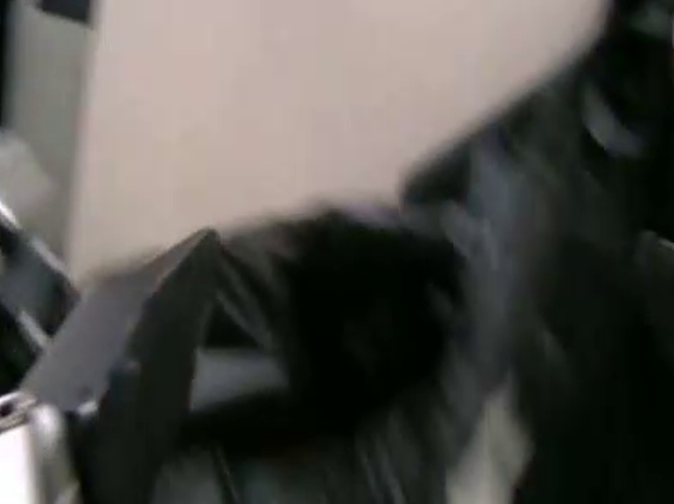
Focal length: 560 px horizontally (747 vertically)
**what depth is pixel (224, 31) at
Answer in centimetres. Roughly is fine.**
60 centimetres.

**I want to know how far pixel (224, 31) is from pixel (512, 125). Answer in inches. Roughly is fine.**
Around 13 inches, point to point.

